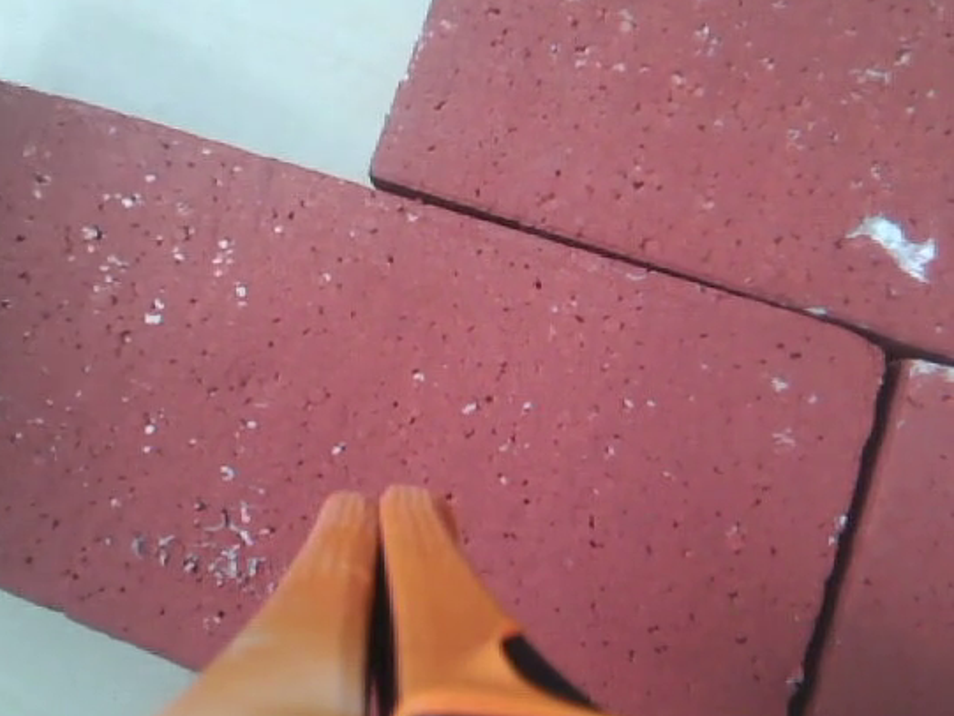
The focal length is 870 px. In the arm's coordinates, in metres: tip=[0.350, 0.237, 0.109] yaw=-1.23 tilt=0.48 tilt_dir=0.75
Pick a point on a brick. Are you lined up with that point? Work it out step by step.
Brick: at (145, 335)
Spot straight below the gripper: (448, 496)
Error right in the image ~ -0.074 m
Error up in the image ~ 0.036 m
Image right, in the arm's axes = (cos(yaw), sin(yaw)) = (cos(-1.23), sin(-1.23)) = (0.334, -0.942)
Image up, in the arm's axes = (-sin(yaw), cos(yaw)) = (0.942, 0.334)
Move = error right * image right + error up * image up = -0.074 * (0.334, -0.942) + 0.036 * (0.942, 0.334) = (0.009, 0.082) m
Target = tip + move = (0.350, 0.237) + (0.009, 0.082) = (0.359, 0.319) m
Length of the move = sqrt(0.009**2 + 0.082**2) = 0.082 m
Lined up (within 0.02 m)? 0.082 >= 0.02, so no
